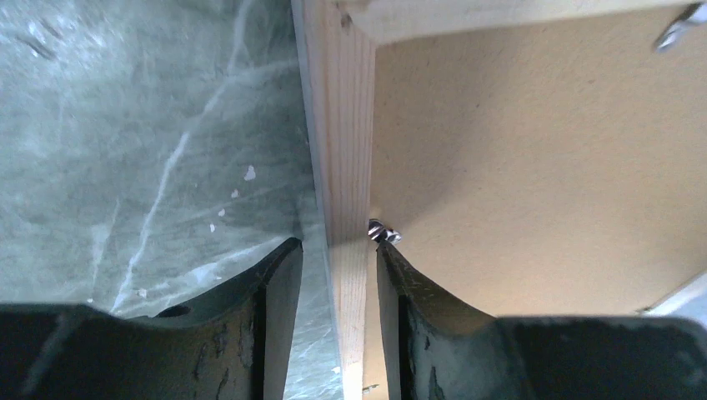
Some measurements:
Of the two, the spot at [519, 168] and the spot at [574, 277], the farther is the spot at [574, 277].
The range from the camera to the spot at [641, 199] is 183 millimetres.
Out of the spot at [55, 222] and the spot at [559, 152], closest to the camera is the spot at [55, 222].
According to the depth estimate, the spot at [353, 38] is 90 millimetres from the camera.
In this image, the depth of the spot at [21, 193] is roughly 105 millimetres.
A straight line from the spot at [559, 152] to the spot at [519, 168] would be 16 millimetres long.
